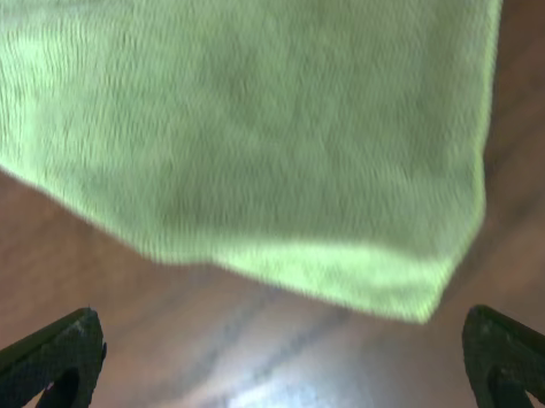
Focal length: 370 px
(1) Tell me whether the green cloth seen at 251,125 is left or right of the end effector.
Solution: Left.
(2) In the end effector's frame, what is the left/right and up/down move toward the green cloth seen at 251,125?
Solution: Left: 1.1 cm / up: 3.5 cm.
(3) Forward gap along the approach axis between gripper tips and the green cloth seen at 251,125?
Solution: 7.8 cm.
